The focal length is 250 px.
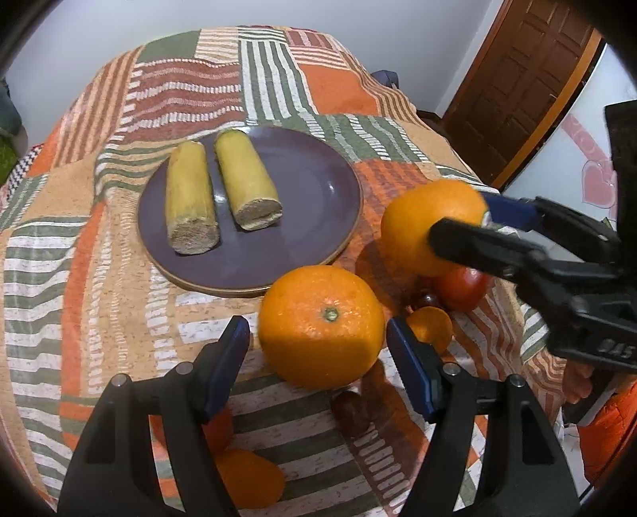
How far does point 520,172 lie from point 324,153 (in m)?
1.22

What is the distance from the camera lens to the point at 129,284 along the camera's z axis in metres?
0.14

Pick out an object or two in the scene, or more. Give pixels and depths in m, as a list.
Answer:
- navel orange (322, 321): 0.103 m
- purple plate (314, 191): 0.210 m

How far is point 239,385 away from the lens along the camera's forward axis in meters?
0.12

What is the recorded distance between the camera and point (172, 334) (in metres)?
0.12

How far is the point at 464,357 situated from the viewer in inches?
5.44

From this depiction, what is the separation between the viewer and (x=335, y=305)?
0.350 ft

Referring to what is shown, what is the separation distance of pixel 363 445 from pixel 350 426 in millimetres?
20

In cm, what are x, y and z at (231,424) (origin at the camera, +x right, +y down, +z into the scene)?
(-4.4, 8.5, 9.7)

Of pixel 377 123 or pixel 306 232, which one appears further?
pixel 377 123

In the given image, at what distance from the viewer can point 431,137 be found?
1.142 ft

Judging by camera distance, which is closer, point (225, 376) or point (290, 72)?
point (225, 376)

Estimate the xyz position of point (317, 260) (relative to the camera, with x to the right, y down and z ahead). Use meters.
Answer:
(-0.001, 0.003, 0.165)

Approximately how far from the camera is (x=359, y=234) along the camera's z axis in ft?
0.63

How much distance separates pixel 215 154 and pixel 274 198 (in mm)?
100

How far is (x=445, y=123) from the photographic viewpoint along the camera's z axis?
1708 mm

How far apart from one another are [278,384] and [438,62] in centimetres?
211.9

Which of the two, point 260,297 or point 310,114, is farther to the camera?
point 310,114
